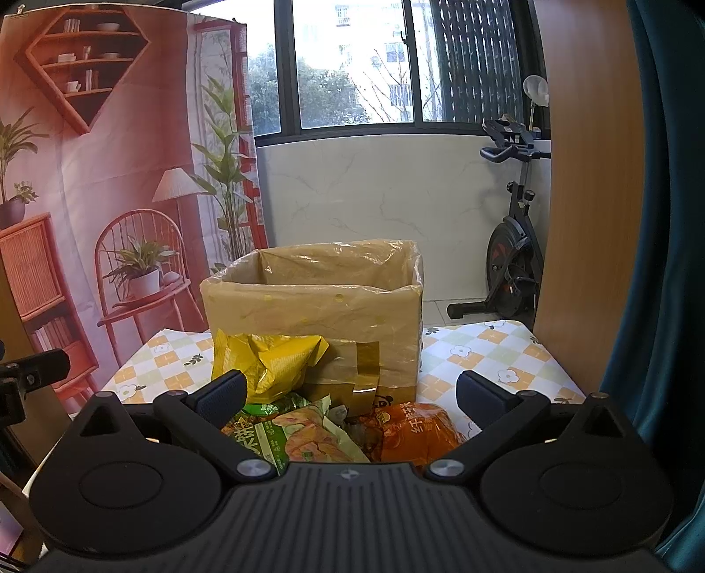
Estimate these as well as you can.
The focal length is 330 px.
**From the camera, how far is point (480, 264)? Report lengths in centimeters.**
183.0 centimeters

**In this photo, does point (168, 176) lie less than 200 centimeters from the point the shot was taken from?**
Yes

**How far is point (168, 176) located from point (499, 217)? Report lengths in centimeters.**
168.2 centimeters

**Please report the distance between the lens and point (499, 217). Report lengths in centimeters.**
170.7 centimeters

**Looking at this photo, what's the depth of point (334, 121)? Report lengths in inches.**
67.4 inches

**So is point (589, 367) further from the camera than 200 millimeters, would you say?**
Yes

